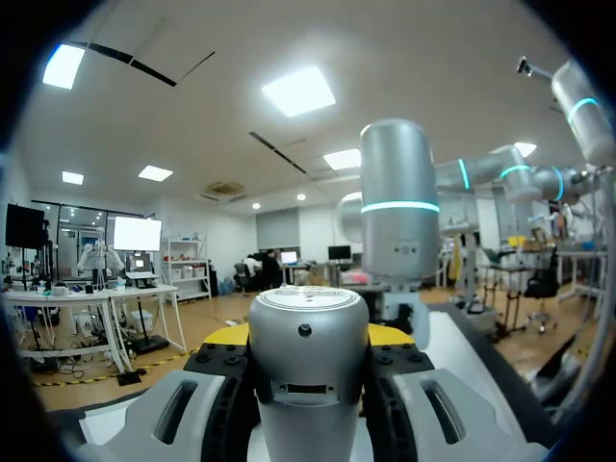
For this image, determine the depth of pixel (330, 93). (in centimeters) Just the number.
169
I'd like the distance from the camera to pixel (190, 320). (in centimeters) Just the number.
272
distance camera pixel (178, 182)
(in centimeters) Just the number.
342
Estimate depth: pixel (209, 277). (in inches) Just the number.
181
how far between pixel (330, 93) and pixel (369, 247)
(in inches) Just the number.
82
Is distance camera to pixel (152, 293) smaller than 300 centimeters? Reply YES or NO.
YES
